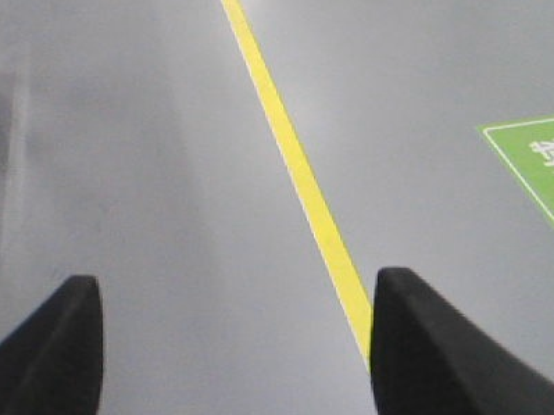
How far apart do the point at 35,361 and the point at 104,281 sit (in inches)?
52.33

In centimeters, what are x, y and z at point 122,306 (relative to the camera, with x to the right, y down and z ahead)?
(-29.5, 18.9, 132.7)

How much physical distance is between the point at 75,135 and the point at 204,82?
39.3 centimetres

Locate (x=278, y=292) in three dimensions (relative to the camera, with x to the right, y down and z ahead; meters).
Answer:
(0.002, 0.164, 1.361)

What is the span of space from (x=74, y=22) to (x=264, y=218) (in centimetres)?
106.6

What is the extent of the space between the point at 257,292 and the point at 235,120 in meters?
0.565

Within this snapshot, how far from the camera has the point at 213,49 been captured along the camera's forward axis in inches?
79.35

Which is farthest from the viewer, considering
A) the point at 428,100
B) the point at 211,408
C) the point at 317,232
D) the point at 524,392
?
the point at 428,100

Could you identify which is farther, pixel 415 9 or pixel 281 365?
pixel 415 9

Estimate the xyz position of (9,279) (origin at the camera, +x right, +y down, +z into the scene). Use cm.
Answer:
(-53.5, 14.4, 137.1)

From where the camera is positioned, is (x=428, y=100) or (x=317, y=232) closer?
(x=317, y=232)

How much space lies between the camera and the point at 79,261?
1.405 meters

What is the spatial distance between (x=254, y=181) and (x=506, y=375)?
4.942 feet

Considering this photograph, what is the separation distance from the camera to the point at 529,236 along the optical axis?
1.483 meters

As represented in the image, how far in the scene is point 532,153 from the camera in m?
1.685

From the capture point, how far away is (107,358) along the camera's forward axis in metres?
1.246

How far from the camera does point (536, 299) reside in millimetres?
1364

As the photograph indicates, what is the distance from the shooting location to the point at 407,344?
0.343 ft

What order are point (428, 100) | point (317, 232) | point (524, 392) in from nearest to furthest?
1. point (524, 392)
2. point (317, 232)
3. point (428, 100)

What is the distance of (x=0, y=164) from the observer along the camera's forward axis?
162.5cm

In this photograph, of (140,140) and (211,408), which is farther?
(140,140)

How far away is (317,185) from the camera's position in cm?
158.6

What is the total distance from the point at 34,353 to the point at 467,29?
2.188 meters
